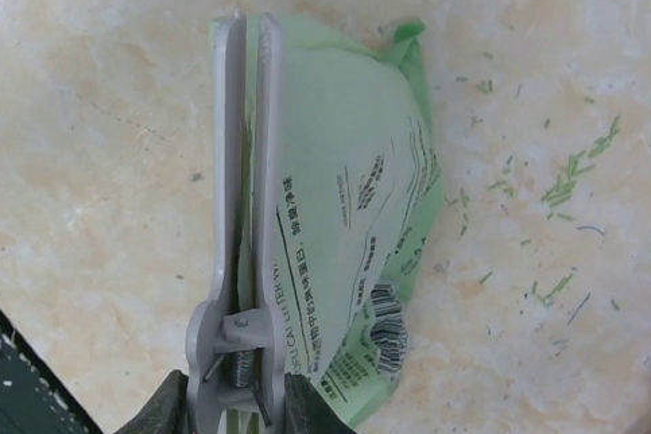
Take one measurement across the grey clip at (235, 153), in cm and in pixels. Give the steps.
Actual size ~ 9.1 cm
Edges: (235, 15), (235, 409)
Size in pixels = 409 - 15 = 394 px
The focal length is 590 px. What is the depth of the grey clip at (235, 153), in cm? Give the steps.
Distance from the camera = focal length * actual size / size in pixels = 590 * 9.1 / 394 = 13.6 cm
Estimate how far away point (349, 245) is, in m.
0.217
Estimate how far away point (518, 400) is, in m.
0.420
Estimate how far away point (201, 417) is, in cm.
13.7
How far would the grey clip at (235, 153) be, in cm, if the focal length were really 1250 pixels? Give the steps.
Distance from the camera = focal length * actual size / size in pixels = 1250 * 9.1 / 394 = 28.9 cm
